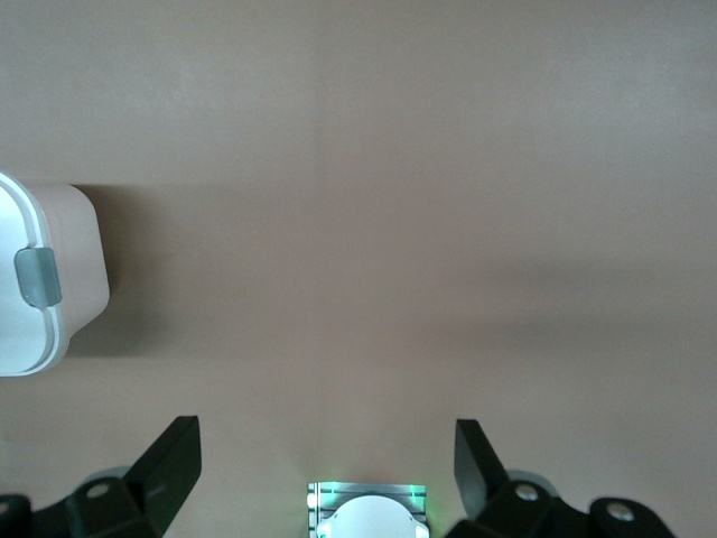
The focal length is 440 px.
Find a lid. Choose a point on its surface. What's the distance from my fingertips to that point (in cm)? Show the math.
Where the fingertips would meet: at (332, 428), depth ≈ 16.4 cm
Lid: at (34, 335), depth ≈ 49.0 cm
Forward = object depth - fingertip depth = 49.0 - 16.4 = 32.6 cm
Right of the fingertips ≈ -36.3 cm
Down from the fingertips ≈ 1.4 cm
Straight-line distance = sqrt(forward^2 + right^2 + down^2) = sqrt(32.6^2 + (-36.3)^2 + 1.4^2) = 48.8 cm
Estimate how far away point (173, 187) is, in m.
0.593
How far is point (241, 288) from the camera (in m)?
0.629
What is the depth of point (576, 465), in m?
0.691
